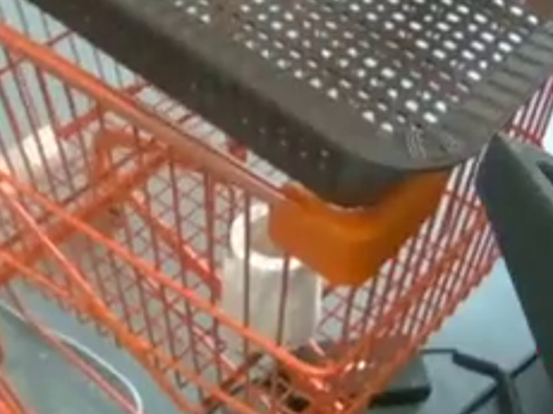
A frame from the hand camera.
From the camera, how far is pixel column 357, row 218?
37.3 centimetres
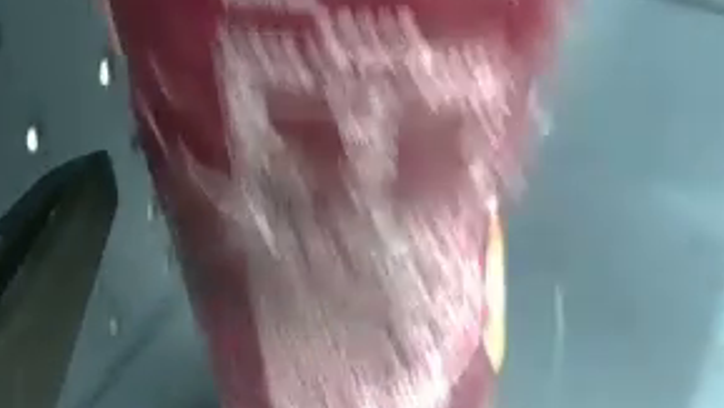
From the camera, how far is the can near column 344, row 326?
12.3 centimetres
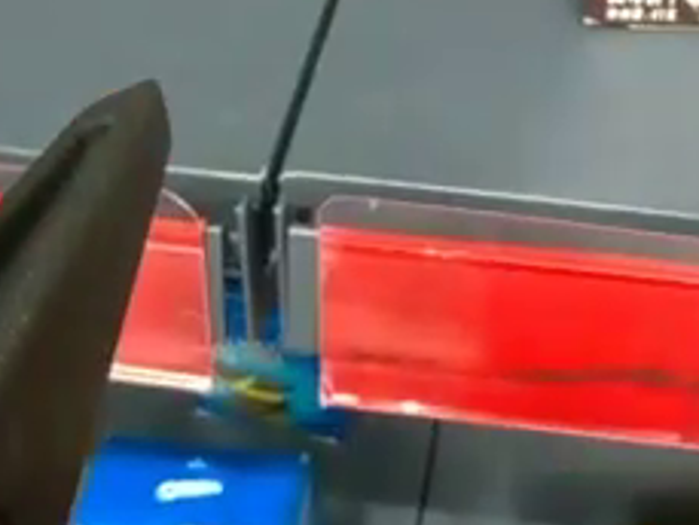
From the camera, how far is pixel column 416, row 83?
22.0 centimetres
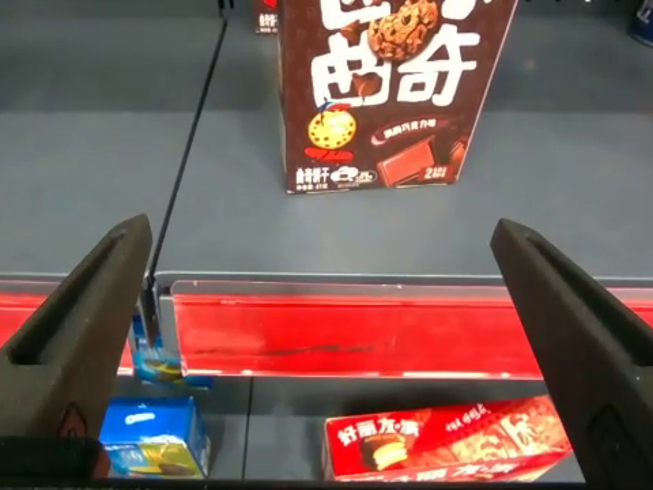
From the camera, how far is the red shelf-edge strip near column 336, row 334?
19.9 centimetres
